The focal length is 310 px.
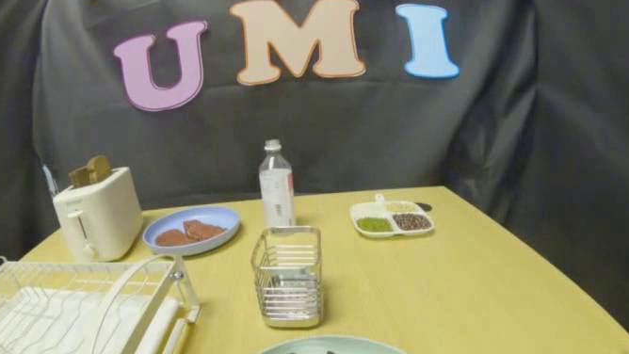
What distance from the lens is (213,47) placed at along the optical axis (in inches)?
30.07

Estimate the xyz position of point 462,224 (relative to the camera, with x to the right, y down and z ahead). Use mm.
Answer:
(308, 101, 582)

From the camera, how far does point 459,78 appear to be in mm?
820

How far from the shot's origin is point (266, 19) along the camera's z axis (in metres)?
0.753

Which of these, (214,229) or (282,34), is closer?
(214,229)

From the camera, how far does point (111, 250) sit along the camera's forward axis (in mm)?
500

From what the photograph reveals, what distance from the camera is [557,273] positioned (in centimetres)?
37.5

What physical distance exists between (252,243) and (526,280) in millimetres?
492

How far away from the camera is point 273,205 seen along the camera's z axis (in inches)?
22.80

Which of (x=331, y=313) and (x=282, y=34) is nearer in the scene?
(x=331, y=313)

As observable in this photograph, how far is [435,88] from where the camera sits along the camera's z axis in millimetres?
829

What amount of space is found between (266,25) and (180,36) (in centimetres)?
24.3

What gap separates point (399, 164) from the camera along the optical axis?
2.880 ft

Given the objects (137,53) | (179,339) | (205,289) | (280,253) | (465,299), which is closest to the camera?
(179,339)

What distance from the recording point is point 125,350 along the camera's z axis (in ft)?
0.593

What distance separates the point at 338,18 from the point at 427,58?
11.04 inches

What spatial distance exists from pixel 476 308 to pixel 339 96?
682 millimetres

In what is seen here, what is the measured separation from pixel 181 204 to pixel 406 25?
2.976 feet

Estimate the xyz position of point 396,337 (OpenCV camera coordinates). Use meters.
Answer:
(0.098, 0.210, 0.303)

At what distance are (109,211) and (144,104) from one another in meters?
0.439

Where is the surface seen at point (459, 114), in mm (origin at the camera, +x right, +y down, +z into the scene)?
(420, -230, 827)

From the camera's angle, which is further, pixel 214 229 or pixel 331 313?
pixel 214 229

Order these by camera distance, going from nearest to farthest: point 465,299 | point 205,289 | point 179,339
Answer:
point 179,339 → point 465,299 → point 205,289
